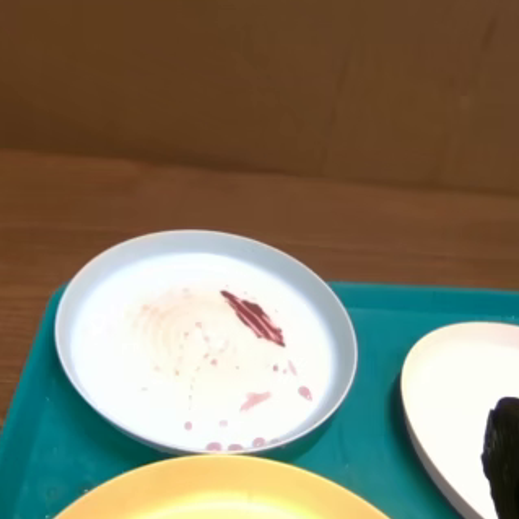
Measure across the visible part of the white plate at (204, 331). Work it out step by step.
Physical size ≈ 18.1 cm
Edge pixels: (56, 341), (353, 341)
Apparent size = 353 − 56 = 297 px
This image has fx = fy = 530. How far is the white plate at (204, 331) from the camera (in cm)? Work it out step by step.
Depth = focal length × physical size / apparent size = 530 × 18.1 / 297 = 32.3 cm
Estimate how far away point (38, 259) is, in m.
0.408
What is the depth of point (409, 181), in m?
0.635
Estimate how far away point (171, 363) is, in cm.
31.8
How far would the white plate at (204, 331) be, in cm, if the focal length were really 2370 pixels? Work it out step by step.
Depth = focal length × physical size / apparent size = 2370 × 18.1 / 297 = 144.4 cm
